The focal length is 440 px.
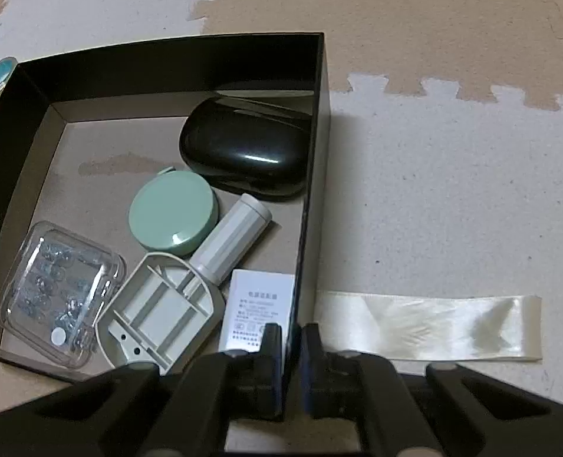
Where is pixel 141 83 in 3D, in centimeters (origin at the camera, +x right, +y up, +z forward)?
(-8.5, 8.8, 24.8)

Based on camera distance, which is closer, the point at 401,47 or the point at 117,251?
the point at 117,251

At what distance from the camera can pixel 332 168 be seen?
0.810ft

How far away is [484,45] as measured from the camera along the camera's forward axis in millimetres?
270

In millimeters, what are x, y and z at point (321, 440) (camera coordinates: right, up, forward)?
(18, -100, 189)

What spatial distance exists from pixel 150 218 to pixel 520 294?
0.661 feet

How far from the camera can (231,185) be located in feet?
0.783

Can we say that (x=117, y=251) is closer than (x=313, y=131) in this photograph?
No

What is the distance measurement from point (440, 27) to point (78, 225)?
11.10 inches

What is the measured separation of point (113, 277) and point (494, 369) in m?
0.207

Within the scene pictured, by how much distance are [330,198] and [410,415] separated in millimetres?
179

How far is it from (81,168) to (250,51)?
14.0cm

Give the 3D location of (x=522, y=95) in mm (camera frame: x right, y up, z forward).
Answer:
(159, 88, 250)

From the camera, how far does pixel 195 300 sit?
21.3cm

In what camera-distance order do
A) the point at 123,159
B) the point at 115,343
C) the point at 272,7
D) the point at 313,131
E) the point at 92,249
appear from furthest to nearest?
the point at 272,7
the point at 123,159
the point at 92,249
the point at 115,343
the point at 313,131

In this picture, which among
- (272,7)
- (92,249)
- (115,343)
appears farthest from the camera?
(272,7)

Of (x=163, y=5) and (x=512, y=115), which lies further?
(x=163, y=5)

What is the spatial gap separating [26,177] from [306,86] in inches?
7.46

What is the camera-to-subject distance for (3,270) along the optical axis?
0.236m

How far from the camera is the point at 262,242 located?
232mm

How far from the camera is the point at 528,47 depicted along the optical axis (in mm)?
265

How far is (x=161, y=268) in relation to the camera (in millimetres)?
223

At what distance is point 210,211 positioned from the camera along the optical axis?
0.227 meters
